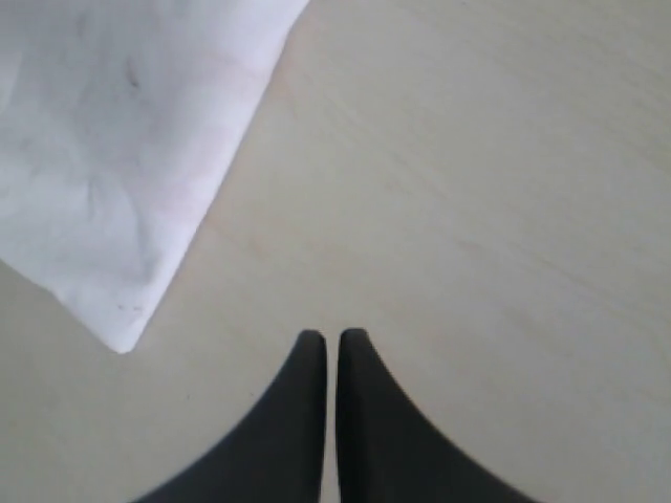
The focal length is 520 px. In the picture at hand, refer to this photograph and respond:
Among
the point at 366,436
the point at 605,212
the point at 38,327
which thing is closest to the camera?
the point at 366,436

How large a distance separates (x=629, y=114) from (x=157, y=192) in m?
0.18

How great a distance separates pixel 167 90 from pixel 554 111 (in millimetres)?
156

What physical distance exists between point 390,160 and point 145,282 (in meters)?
0.12

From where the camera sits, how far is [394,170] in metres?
0.19

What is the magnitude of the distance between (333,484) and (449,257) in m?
0.10

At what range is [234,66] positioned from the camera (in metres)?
0.21

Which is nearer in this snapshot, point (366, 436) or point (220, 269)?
point (366, 436)

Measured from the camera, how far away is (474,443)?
178 mm

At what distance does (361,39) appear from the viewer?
0.644 feet

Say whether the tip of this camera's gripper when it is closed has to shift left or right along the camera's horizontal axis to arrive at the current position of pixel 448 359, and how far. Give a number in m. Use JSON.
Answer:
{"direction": "right", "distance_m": 0.041}

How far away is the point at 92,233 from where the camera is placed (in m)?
0.24

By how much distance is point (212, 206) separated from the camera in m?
0.22

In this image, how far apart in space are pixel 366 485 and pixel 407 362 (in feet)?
0.42

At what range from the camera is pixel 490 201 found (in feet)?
0.58

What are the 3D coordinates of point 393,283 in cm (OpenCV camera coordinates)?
(2.2, 2.0, 19.0)

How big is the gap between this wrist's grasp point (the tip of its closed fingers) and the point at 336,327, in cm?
7.9

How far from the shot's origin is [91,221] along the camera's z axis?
23.9cm

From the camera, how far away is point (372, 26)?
0.638 ft

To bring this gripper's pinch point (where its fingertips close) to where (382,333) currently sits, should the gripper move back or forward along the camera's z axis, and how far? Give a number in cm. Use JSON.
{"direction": "forward", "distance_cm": 7.1}

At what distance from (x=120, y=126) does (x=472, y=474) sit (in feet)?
0.71

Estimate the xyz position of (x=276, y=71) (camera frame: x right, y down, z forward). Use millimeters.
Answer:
(-23, -64, 210)

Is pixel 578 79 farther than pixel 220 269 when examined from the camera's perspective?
No

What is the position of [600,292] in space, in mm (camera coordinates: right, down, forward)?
(84, 20, 164)

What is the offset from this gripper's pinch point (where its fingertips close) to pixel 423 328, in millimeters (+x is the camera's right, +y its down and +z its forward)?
(33, 4, 65)

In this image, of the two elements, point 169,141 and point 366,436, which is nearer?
point 366,436

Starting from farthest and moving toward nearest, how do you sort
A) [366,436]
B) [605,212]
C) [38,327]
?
[38,327] → [605,212] → [366,436]
